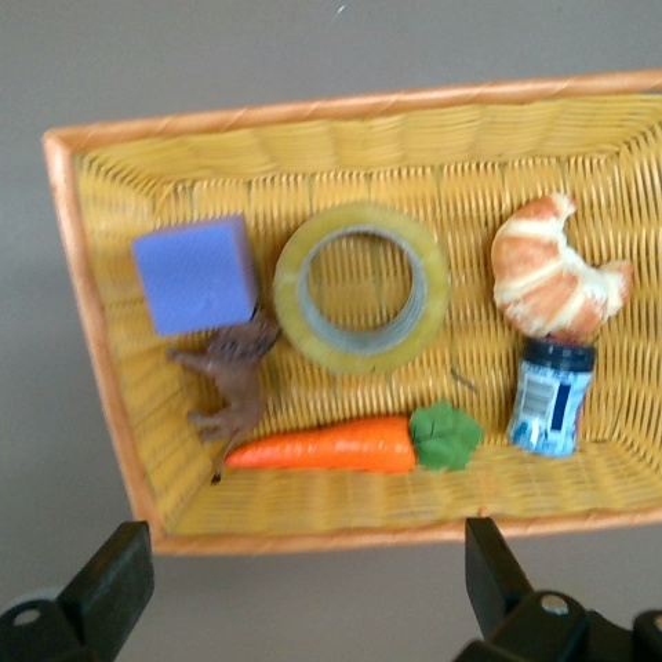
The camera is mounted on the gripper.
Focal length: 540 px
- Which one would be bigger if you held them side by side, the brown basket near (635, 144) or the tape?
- the brown basket
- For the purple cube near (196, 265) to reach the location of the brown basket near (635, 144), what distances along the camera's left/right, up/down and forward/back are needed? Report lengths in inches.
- right 10.8 inches, then up 3.2 inches, then forward 0.8 inches
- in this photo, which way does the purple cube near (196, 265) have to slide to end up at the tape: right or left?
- right
